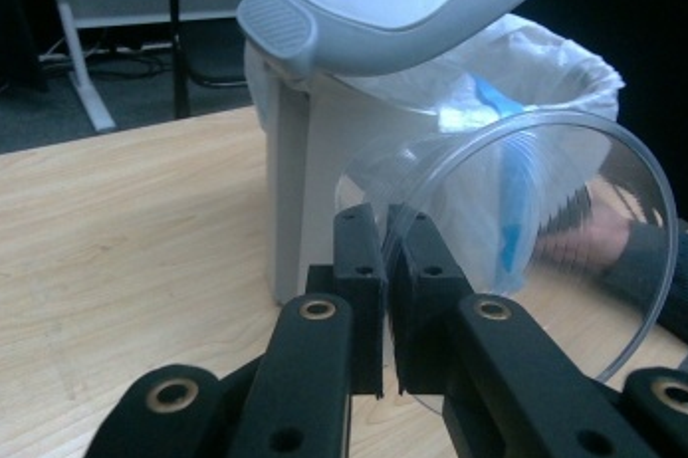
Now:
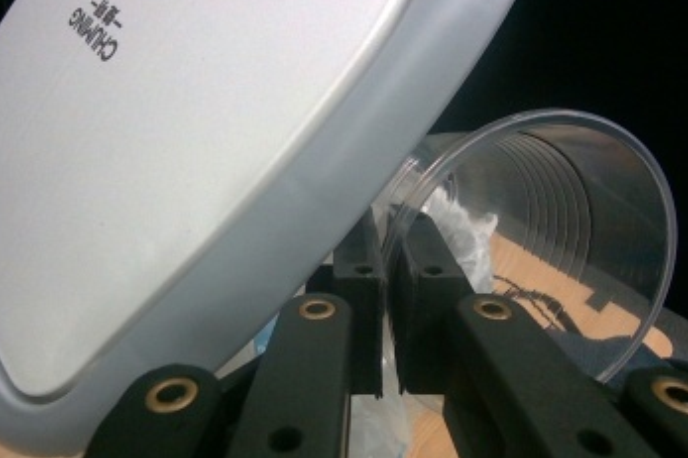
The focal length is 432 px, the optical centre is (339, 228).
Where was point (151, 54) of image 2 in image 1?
out of view
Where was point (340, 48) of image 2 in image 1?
out of view
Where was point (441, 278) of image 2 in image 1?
on the gripper
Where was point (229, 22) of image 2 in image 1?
out of view
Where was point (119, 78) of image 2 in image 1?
out of view
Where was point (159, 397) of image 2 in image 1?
on the gripper
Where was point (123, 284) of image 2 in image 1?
out of view
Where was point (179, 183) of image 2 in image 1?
out of view
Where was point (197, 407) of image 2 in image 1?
on the gripper
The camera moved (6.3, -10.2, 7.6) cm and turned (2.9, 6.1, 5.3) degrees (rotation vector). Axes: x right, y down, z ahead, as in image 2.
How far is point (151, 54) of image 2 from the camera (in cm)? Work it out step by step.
In image 1: out of view, so can't triangulate
Depth by eye: about 10.0 cm
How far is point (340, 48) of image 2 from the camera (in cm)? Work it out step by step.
In image 1: out of view, so can't triangulate
Depth by eye: about 7.4 cm
